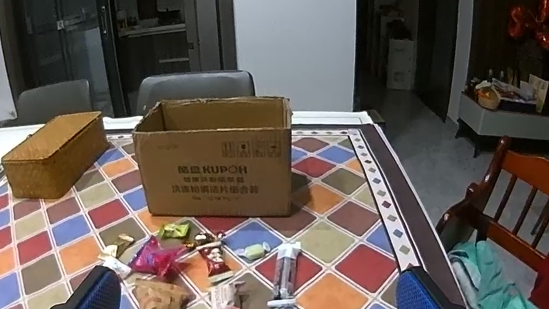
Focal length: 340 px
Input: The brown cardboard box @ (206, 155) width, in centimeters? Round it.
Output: I'd estimate 22 cm.
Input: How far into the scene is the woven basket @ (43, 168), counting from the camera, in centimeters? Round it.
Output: Roughly 56 cm.
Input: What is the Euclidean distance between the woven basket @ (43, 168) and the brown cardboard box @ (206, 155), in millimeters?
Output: I get 357 mm.
